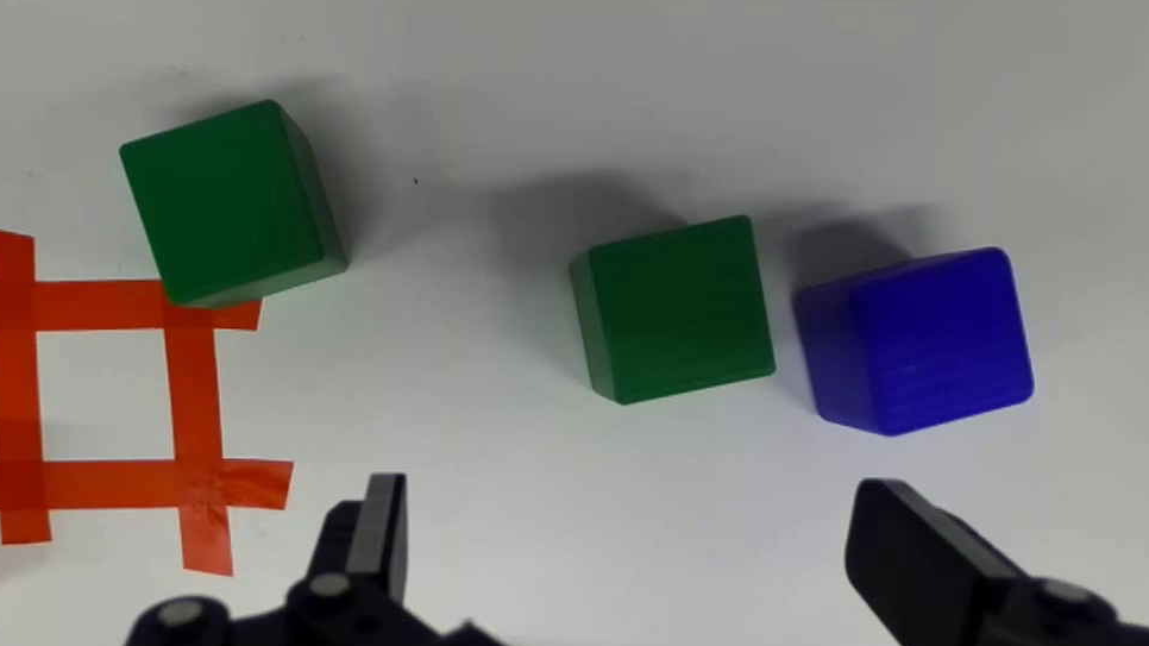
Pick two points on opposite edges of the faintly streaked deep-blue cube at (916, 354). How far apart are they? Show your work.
Physical size ≈ 5.1 cm
Opposite edges: (896, 264), (933, 426)
Apparent size = √((933 − 896)² + (426 − 264)²) = 166 px
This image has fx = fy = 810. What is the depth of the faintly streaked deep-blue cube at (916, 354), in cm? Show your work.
Depth = focal length × physical size ÷ apparent size = 810 × 5.1 ÷ 166 = 24.9 cm
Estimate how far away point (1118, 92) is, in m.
0.289
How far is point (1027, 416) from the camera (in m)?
0.301
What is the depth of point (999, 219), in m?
0.293
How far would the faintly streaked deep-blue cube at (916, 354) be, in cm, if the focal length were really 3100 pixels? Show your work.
Depth = focal length × physical size ÷ apparent size = 3100 × 5.1 ÷ 166 = 95.2 cm
